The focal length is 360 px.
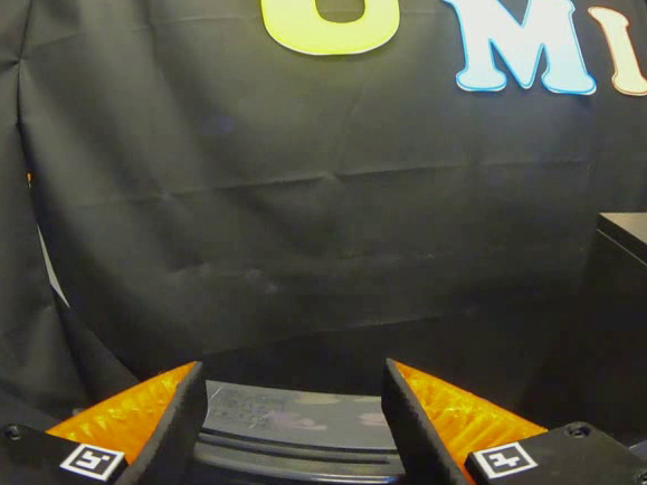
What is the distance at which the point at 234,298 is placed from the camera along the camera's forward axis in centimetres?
64.7

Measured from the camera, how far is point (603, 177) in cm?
64.0

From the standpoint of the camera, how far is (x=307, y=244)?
655 millimetres

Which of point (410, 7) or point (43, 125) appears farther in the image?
point (410, 7)

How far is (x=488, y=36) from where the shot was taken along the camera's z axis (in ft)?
1.823

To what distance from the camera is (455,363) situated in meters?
0.691

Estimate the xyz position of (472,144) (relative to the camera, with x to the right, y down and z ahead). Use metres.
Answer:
(0.292, -0.212, 0.633)

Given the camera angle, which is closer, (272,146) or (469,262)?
(272,146)

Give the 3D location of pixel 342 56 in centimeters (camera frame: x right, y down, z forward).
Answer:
(3.9, -38.4, 56.8)

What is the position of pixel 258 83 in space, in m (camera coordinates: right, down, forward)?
(-0.109, -0.314, 0.556)

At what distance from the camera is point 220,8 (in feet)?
1.593

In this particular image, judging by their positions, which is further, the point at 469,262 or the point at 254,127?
the point at 469,262

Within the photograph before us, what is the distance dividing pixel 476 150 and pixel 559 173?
218 millimetres

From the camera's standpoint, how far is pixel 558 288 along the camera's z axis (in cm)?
71.9

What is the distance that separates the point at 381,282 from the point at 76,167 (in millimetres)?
615

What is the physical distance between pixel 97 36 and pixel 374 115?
21.26 inches

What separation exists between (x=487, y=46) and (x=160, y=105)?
64.5 cm

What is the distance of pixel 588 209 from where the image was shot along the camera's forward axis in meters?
0.667

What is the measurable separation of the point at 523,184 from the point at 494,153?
10.2 cm

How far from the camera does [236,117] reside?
565 mm

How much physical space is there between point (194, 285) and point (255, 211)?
0.191 metres
